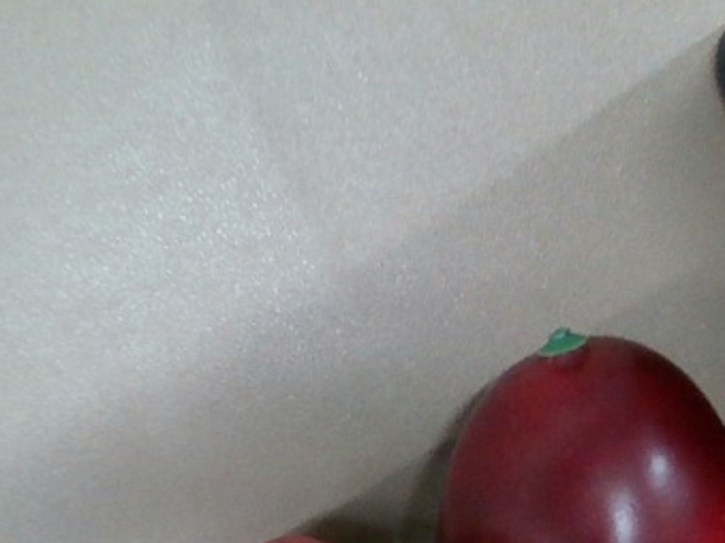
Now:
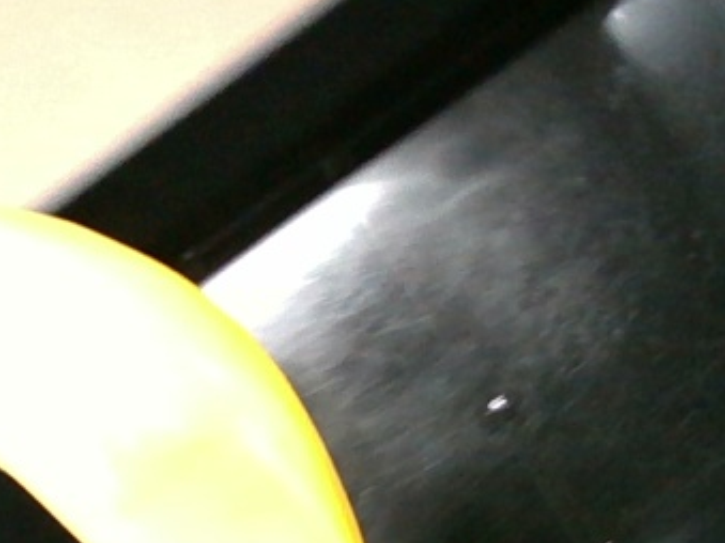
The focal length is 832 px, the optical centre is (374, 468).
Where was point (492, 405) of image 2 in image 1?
out of view
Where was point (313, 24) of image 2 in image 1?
out of view
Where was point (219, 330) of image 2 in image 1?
out of view
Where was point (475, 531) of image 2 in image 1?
out of view
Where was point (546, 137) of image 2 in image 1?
out of view
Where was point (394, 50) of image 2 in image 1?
out of view
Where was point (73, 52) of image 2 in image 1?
out of view
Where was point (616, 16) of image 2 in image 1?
out of view
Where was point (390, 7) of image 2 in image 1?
out of view
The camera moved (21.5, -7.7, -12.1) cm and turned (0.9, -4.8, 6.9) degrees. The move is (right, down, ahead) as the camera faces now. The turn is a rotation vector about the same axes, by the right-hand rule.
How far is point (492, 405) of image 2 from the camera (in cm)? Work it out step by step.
Match in image 1: out of view, so can't triangulate
Estimated depth ≈ 30.6 cm
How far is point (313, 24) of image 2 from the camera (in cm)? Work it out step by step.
Match in image 1: out of view, so can't triangulate
Estimated depth ≈ 19.5 cm
